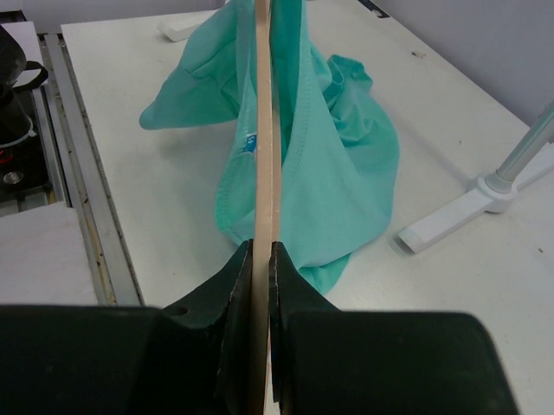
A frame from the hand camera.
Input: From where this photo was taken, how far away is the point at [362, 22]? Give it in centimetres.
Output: 76.7 centimetres.
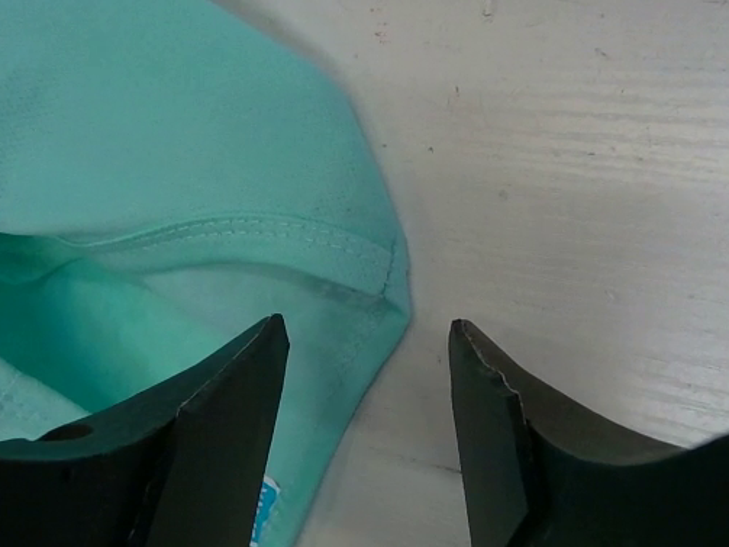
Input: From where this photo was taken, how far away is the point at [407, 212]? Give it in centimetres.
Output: 16.4 centimetres.
